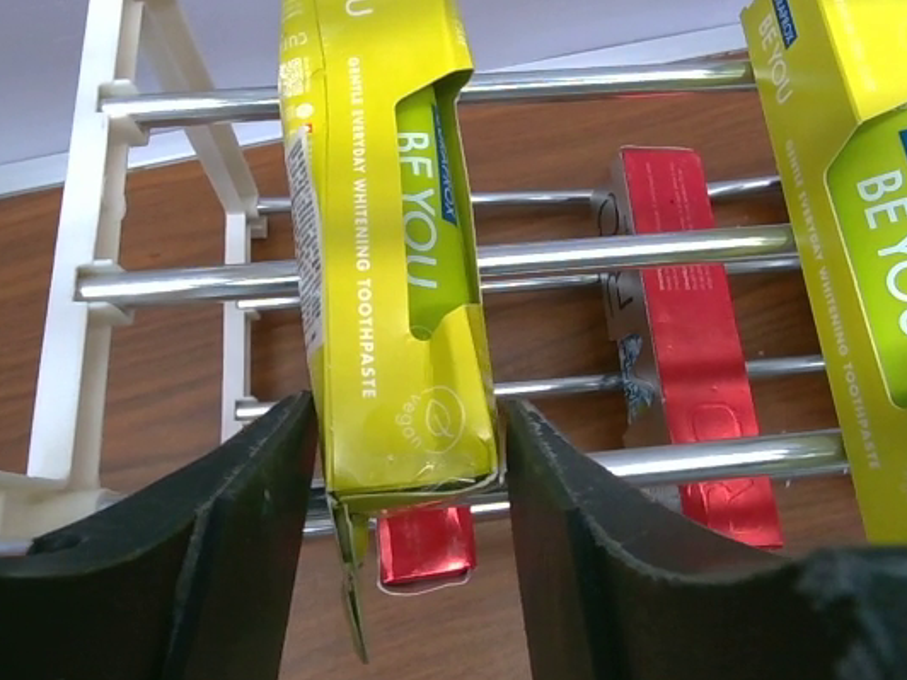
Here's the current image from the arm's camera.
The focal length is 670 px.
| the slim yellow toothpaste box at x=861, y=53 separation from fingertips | 5.5 inches |
